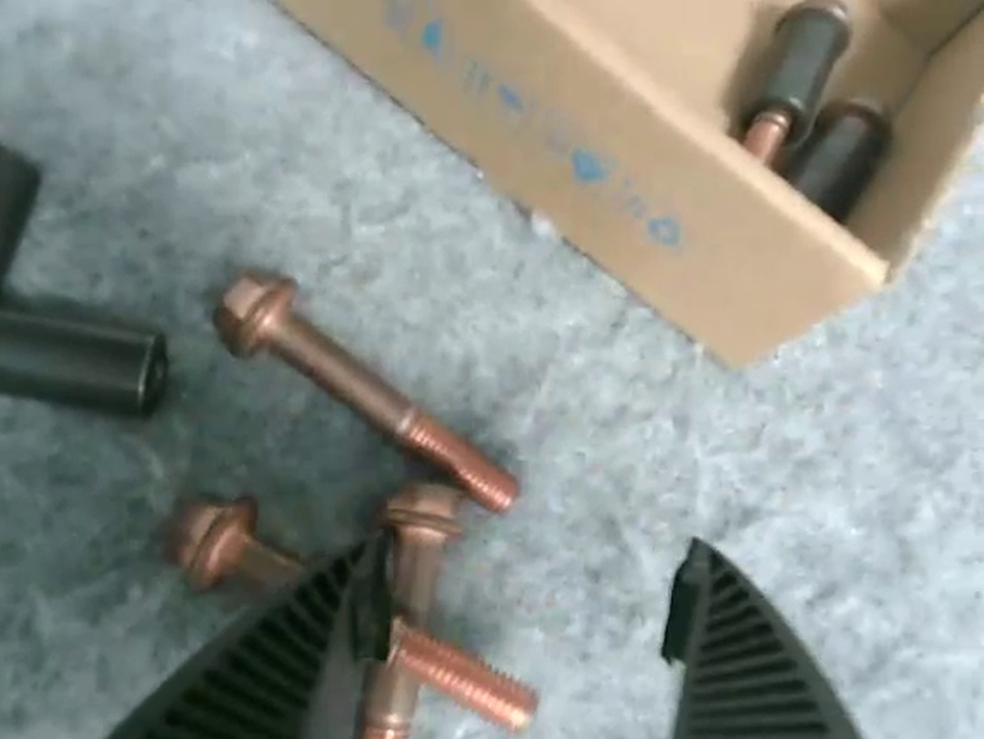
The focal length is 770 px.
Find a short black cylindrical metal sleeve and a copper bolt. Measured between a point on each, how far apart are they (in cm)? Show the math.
Short black cylindrical metal sleeve: pixel (62, 360), depth ~ 14.8 cm
Copper bolt: pixel (256, 318), depth ~ 16.0 cm
Gap across the image ~ 3.5 cm
Depth gap = 16.0 - 14.8 = 1.2 cm
Total distance = sqrt(gap across the image**2 + depth gap**2) = sqrt(3.5**2 + 1.2**2) = 3.7 cm
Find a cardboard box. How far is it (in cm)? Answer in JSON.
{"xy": [593, 107], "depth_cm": 15.9}
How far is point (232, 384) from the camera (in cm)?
16.7
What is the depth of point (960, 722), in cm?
18.0
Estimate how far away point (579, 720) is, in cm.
16.1
